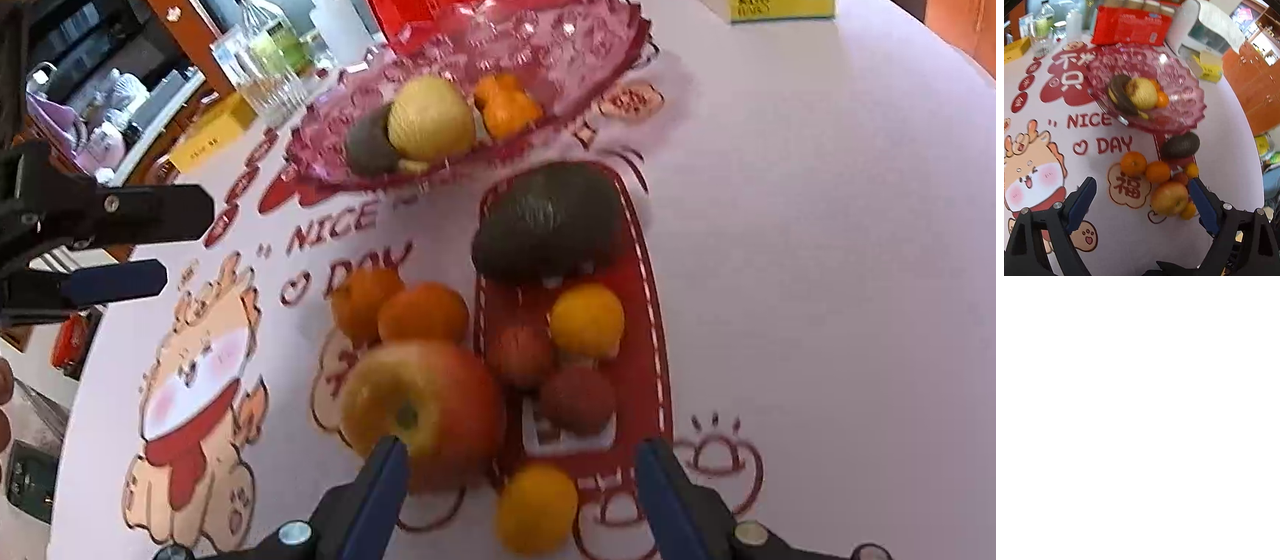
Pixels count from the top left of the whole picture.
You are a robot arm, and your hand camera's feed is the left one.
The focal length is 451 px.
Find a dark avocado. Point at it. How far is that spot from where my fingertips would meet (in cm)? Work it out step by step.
Where the fingertips would meet: at (525, 450), depth: about 12.9 cm
Dark avocado: at (546, 225), depth: about 20.1 cm
Ahead = object depth - fingertip depth = 20.1 - 12.9 = 7.2 cm
Right of the fingertips: about 1.0 cm
Down from the fingertips: about -8.3 cm
Straight-line distance = sqrt(ahead^2 + right^2 + down^2) = sqrt(7.2^2 + 1.0^2 + (-8.3)^2) = 11.0 cm
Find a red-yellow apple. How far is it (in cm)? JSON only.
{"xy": [421, 405], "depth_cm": 16.3}
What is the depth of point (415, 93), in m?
0.26
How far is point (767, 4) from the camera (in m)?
0.30
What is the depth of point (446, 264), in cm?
26.9
